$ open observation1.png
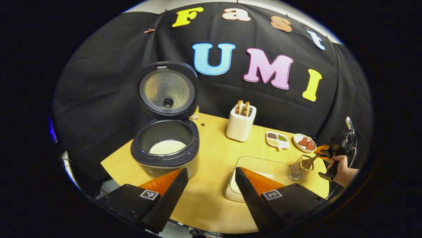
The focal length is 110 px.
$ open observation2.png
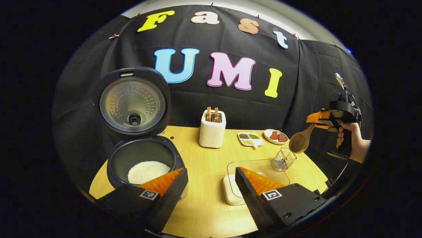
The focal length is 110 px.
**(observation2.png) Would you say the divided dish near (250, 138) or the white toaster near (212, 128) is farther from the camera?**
the divided dish

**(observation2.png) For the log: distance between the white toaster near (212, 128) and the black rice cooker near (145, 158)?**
~0.335 m

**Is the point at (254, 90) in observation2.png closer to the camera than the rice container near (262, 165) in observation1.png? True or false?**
false

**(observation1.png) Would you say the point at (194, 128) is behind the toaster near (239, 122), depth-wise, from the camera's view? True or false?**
false

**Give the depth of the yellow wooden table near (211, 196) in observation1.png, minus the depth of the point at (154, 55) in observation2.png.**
-0.314 m

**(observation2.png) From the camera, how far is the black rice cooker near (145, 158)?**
~0.316 m

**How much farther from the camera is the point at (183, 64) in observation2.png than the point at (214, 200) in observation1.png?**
0.402 m

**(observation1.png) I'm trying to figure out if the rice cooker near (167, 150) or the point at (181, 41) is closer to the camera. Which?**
the rice cooker near (167, 150)

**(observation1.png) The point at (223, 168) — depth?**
~0.400 m

